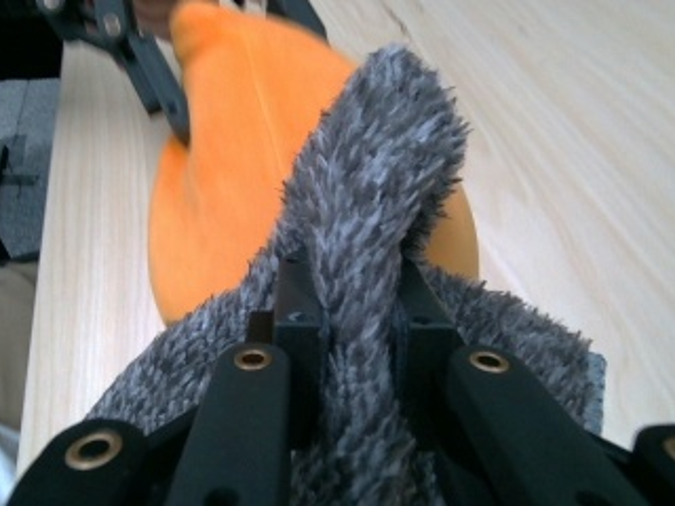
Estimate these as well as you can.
nearer the camera, the point at (39, 98) or the point at (473, 325): The point at (473, 325).
camera range to the point at (58, 281): 22.2 centimeters.
depth at the point at (541, 241): 23.7 centimeters.
true distance the point at (541, 241) to the point at (39, 98): 167.8 centimeters.
the point at (342, 422) camera depth: 7.1 centimeters.
